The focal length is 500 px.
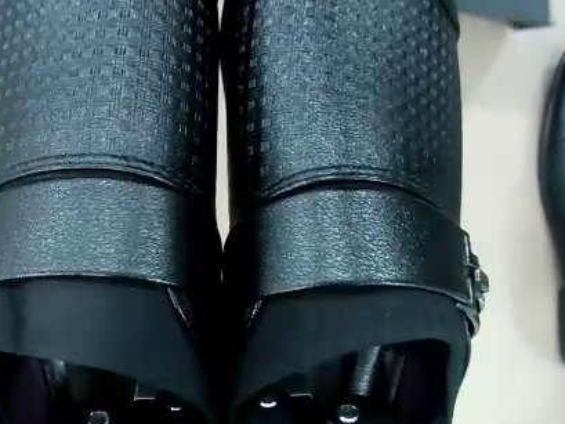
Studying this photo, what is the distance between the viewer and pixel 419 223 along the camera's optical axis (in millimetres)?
113

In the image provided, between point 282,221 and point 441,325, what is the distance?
0.04 m

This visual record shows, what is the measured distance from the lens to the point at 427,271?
108 millimetres

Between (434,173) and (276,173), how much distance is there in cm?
4.0

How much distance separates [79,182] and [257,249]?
43 millimetres

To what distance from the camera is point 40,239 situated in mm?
97

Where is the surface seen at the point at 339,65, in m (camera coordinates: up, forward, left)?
(0.036, 0.118, -0.014)

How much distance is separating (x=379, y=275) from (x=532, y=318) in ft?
1.09

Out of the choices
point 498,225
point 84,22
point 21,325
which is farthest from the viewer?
point 498,225

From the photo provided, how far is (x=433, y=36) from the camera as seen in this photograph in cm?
12.8

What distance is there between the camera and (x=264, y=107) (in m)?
0.12

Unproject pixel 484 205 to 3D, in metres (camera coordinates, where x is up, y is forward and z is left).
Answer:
(0.005, 0.363, -0.155)

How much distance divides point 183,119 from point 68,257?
0.142ft

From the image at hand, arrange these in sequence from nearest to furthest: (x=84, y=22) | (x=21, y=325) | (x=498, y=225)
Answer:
(x=21, y=325) < (x=84, y=22) < (x=498, y=225)

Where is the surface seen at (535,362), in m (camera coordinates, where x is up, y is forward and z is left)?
(-0.124, 0.370, -0.213)

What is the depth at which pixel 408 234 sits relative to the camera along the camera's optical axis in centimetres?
11.0

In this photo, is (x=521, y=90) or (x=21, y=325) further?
(x=521, y=90)

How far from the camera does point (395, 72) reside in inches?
4.75

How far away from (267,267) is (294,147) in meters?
0.03

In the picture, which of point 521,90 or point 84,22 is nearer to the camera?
point 84,22

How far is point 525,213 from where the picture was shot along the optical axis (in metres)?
0.37

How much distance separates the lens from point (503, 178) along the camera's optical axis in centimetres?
36.7

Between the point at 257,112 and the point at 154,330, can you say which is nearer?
the point at 154,330
